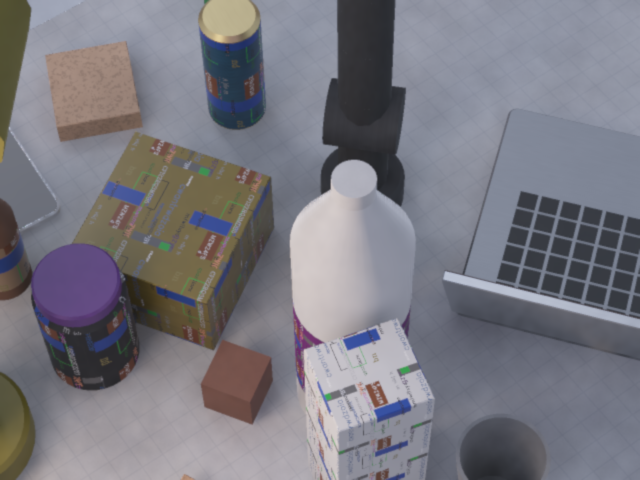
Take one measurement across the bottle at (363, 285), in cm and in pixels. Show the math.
Real size ≈ 8.6 cm
Opposite edges: (292, 288), (412, 283)
Size in the image = √((412 - 292)² + (288 - 283)²) = 120 px
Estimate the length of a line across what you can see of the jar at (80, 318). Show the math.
Real size ≈ 7.1 cm
Opposite edges: (41, 331), (129, 302)
Size in the image = √((129 - 41)² + (331 - 302)²) = 93 px
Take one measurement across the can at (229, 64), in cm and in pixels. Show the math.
Real size ≈ 5.1 cm
Opposite edges: (203, 66), (262, 62)
Size in the image = √((262 - 203)² + (66 - 62)²) = 59 px
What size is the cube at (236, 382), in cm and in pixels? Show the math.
Real size ≈ 5.8 cm
Opposite edges: (224, 414), (249, 349)
Size in the image = √((249 - 224)² + (414 - 349)²) = 70 px
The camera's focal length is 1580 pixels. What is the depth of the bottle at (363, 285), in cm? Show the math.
Distance = focal length × real size / size in the image = 1580 × 8.6 / 120 = 113.2 cm
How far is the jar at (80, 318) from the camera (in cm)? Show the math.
Distance = focal length × real size / size in the image = 1580 × 7.1 / 93 = 120.6 cm
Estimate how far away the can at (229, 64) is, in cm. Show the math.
Distance = focal length × real size / size in the image = 1580 × 5.1 / 59 = 136.6 cm
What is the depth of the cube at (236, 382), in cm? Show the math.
Distance = focal length × real size / size in the image = 1580 × 5.8 / 70 = 130.9 cm
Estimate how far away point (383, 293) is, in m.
1.09
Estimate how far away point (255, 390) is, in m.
1.26
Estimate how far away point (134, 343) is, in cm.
129.1
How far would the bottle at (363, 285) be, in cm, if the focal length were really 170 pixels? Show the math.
Distance = focal length × real size / size in the image = 170 × 8.6 / 120 = 12.2 cm
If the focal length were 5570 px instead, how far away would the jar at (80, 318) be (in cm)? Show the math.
Distance = focal length × real size / size in the image = 5570 × 7.1 / 93 = 425.2 cm
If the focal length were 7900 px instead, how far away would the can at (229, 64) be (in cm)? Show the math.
Distance = focal length × real size / size in the image = 7900 × 5.1 / 59 = 682.9 cm
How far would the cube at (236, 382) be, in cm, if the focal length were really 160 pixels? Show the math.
Distance = focal length × real size / size in the image = 160 × 5.8 / 70 = 13.3 cm
